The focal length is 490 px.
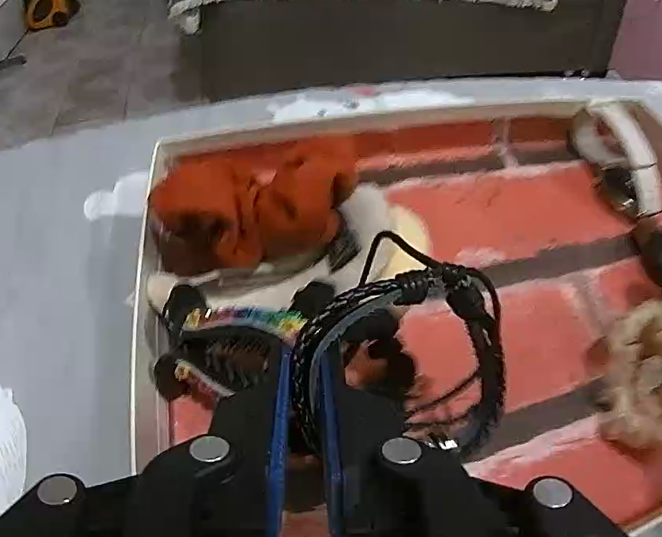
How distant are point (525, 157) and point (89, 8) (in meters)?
3.075

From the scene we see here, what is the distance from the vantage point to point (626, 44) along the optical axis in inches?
61.87

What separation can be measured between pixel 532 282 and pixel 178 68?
196.1 centimetres

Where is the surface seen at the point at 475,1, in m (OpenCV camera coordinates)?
(0.491, -0.871, 1.391)

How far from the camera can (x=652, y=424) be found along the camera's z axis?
16.1 centimetres

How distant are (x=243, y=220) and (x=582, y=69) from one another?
6.649 ft

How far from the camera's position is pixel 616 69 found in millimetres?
1678

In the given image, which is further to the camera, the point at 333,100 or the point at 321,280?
the point at 333,100

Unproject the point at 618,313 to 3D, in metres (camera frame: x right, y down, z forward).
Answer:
(0.143, 0.025, 0.213)

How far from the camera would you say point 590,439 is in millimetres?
175

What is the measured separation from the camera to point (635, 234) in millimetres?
241

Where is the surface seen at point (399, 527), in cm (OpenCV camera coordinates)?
(1.1, 4.0, 6.6)

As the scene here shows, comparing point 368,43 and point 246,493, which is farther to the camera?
point 368,43

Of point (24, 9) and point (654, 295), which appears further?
point (24, 9)

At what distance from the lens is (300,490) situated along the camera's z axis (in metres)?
0.167

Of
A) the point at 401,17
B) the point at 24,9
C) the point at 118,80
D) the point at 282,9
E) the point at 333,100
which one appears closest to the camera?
the point at 333,100

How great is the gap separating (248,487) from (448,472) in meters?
0.031

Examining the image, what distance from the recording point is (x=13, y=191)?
26.9cm

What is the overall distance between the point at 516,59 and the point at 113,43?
1.847 meters

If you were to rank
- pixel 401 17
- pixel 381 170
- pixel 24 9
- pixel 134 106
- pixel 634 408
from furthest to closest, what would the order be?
pixel 24 9 → pixel 134 106 → pixel 401 17 → pixel 381 170 → pixel 634 408

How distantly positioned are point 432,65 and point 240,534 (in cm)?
171.7

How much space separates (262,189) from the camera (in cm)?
19.0

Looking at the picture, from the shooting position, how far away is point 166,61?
6.191ft
